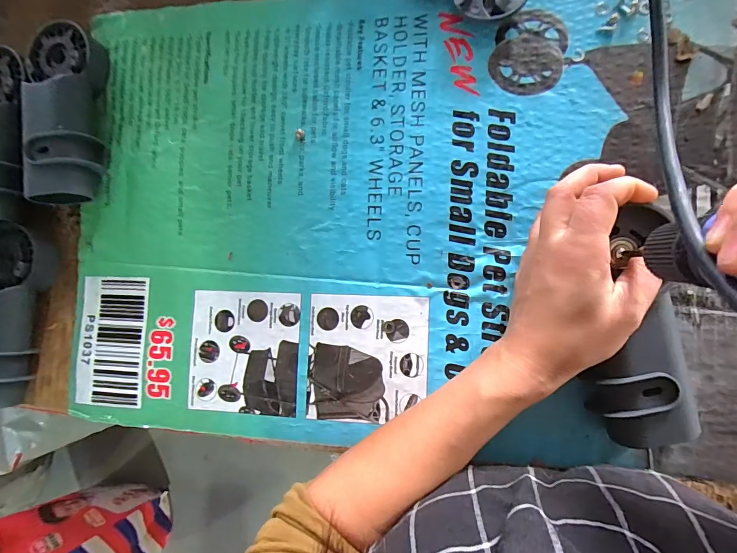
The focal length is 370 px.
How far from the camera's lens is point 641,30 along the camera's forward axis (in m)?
0.282

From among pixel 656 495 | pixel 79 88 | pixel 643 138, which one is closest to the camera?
pixel 656 495

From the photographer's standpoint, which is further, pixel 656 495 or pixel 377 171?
pixel 377 171

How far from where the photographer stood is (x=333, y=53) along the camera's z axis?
0.324 metres

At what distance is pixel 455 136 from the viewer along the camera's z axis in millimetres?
300

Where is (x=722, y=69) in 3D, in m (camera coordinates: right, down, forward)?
(0.261, -0.152, 0.271)

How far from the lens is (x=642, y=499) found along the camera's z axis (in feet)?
0.601

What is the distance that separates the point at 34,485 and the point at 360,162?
1.409 m

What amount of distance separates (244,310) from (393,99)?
219 millimetres

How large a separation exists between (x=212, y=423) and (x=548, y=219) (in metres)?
0.316

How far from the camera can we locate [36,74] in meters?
0.343

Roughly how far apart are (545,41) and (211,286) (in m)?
0.345

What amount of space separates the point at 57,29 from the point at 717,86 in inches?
22.00

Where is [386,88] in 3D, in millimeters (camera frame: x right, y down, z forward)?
(16, -156, 312)

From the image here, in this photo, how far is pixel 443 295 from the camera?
11.78 inches

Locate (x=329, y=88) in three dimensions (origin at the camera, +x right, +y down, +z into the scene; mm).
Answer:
(-33, -160, 320)

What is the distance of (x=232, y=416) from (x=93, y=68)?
0.342m

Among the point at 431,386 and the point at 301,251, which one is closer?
the point at 431,386

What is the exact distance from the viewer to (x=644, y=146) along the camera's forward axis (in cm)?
27.8

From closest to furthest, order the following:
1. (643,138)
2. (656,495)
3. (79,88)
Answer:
(656,495) < (643,138) < (79,88)

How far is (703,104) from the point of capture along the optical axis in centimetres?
27.3

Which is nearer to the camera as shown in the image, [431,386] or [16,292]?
[431,386]

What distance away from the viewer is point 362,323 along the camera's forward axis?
30.7cm
